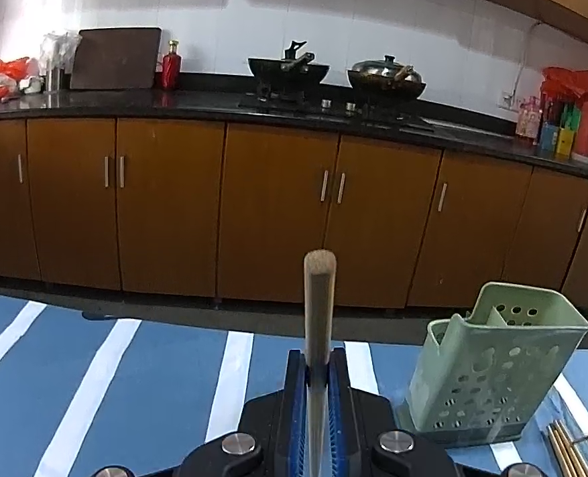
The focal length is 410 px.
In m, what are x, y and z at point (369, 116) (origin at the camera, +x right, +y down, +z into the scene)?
(0.276, -0.453, 1.473)

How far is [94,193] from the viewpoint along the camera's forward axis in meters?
1.372

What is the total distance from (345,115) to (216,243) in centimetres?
65.7

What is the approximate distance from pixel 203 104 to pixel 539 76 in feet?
5.740

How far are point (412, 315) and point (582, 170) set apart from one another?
1.014 metres

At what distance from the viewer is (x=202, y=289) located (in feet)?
5.131

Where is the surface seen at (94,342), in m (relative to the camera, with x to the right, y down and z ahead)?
(-0.218, 0.110, 0.404)

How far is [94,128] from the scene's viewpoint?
1.282 metres

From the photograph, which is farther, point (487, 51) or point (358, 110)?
point (487, 51)

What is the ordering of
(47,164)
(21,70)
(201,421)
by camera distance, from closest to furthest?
1. (201,421)
2. (47,164)
3. (21,70)

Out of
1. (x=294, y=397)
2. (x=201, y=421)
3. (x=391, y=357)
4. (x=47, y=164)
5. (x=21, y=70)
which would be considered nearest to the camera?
(x=294, y=397)

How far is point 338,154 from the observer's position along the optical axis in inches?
54.66

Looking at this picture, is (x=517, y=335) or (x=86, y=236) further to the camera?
(x=86, y=236)

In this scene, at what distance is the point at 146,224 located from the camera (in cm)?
143.5

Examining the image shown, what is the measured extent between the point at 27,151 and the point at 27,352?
123.7 centimetres

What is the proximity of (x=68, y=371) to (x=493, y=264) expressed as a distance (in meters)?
1.649

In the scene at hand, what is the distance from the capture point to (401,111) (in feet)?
5.610

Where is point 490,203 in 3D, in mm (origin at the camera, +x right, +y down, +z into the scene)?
(768, -145, 1496)

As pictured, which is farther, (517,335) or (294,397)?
(517,335)

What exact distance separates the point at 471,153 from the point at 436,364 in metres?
1.303

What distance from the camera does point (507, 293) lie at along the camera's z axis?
0.330 m

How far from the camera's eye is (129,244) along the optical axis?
1462mm

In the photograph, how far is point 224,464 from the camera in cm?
6.8
